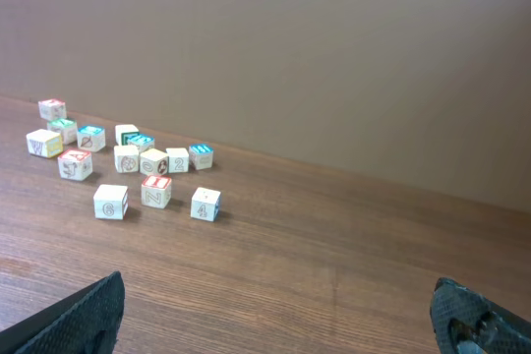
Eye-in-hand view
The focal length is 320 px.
What's the fingertip-to-target distance if the target is the cube at (109, 197), in m?
Answer: 0.330 metres
